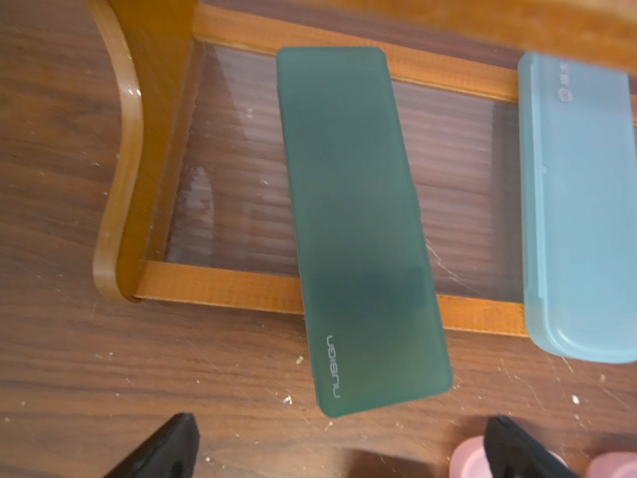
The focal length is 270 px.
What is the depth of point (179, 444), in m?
0.080
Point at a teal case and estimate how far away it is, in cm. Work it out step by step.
Pixel: (377, 342)
Opposite edges: (318, 47), (388, 405)
Size in pixels = √((388 − 318)² + (405 − 47)²) = 365 px
Physical size ≈ 19.0 cm
Depth = focal length × physical size / size in pixels = 270 × 19.0 / 365 = 14.1 cm
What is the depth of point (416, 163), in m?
0.203
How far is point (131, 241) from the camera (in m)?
0.146
